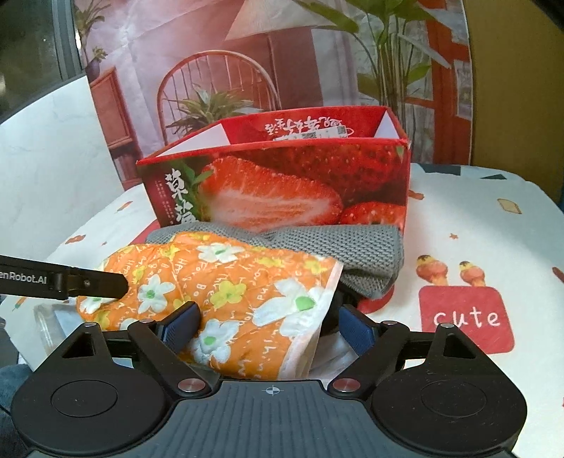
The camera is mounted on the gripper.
1. Say the depth of the backdrop at (247,53). (Unit: mm) Roughly is fine. Just the number.
560
2. Tell me the distance from the camera to the surface at (179,28). (Unit: mm) Roughly is fine. Just the number.
542
3. For the surface at (415,346) and the surface at (403,123), whose distance to the camera is larger?
surface at (403,123)
4. Compare the depth of the surface at (419,111) and the surface at (339,207). Which is farther?
surface at (419,111)
5. The backdrop at (247,53) and the surface at (403,123): distance? (Unit: mm) Roughly is fine. Just the number.
442
6. Which is closer: the surface at (449,155), the surface at (364,271)?
surface at (364,271)
7. Give an estimate of the distance between the surface at (364,271) and the surface at (449,155). (Unit: mm) Roughly is fine. Just the number.
566
